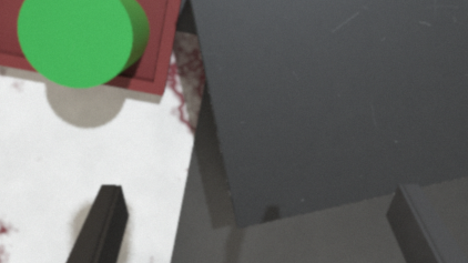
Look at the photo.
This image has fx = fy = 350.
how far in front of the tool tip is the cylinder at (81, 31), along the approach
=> Still 7.2 cm.
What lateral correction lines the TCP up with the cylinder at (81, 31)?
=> Approximately 7.2 cm left.
